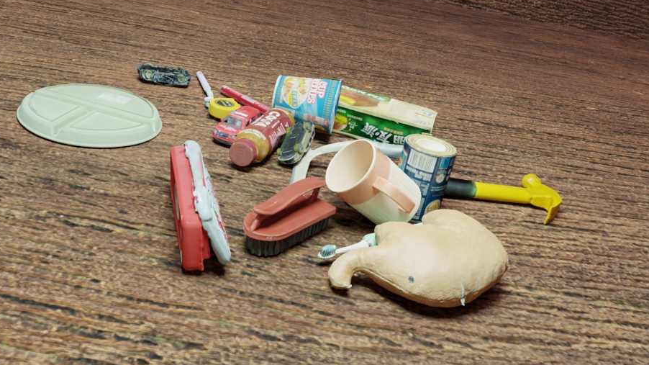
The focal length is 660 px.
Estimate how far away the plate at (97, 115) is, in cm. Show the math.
Opposite edges: (16, 112), (161, 121)
Real size parallel to the image plane ≈ 23.6 cm
Size in pixels = √((161 - 16)² + (121 - 112)²) = 145 px
Distance = focal length × real size / size in pixels = 660 × 23.6 / 145 = 107.4 cm
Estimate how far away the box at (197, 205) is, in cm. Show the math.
Opposite edges: (173, 146), (203, 270)
Real size parallel to the image plane ≈ 15.4 cm
Size in pixels = √((203 - 173)² + (270 - 146)²) = 128 px
Distance = focal length × real size / size in pixels = 660 × 15.4 / 128 = 79.4 cm
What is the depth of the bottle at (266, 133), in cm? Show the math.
Opposite edges: (287, 110), (234, 164)
Real size parallel to the image plane ≈ 12.0 cm
Size in pixels = √((287 - 234)² + (164 - 110)²) = 76 px
Distance = focal length × real size / size in pixels = 660 × 12.0 / 76 = 104.2 cm
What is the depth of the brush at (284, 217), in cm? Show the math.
Opposite edges: (247, 249), (330, 204)
Real size parallel to the image plane ≈ 11.9 cm
Size in pixels = √((330 - 247)² + (249 - 204)²) = 94 px
Distance = focal length × real size / size in pixels = 660 × 11.9 / 94 = 83.6 cm
